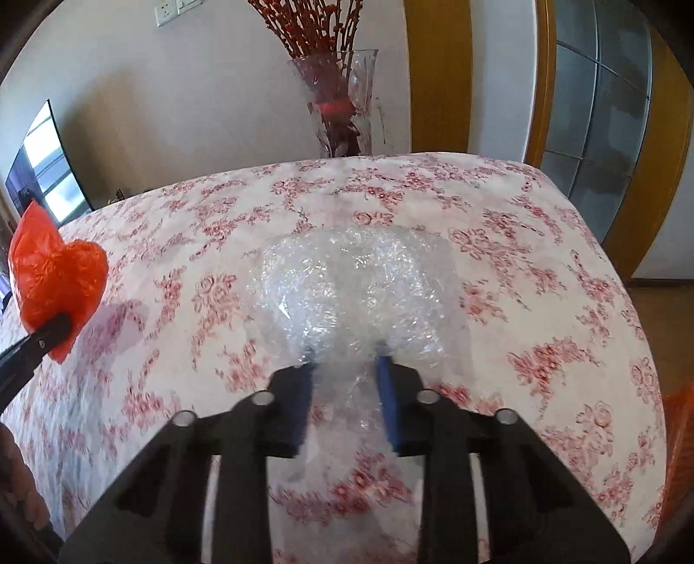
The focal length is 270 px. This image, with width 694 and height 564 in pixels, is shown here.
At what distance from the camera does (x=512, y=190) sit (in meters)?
0.23

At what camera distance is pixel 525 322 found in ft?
0.44

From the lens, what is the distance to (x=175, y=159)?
717 millimetres

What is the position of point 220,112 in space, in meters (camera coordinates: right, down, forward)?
(-0.369, -0.506, 0.602)

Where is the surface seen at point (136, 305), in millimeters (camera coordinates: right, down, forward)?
(-181, 19, 178)

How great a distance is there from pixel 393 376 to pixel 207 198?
298mm

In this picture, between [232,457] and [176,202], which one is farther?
[176,202]

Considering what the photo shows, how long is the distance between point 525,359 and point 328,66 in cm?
39.2

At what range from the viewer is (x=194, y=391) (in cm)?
12.7

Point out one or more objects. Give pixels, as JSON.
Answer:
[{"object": "glass vase", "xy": [338, 109]}, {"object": "orange basket", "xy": [681, 434]}]

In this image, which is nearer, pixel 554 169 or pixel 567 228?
pixel 567 228

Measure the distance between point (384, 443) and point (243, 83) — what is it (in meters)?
0.81

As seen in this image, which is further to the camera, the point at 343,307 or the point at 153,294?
the point at 153,294

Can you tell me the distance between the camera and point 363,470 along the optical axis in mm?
97

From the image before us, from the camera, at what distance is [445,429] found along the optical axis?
6.3 centimetres

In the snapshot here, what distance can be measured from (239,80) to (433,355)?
79.3cm

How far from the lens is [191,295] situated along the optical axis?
17.8 centimetres

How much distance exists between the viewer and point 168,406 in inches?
4.74
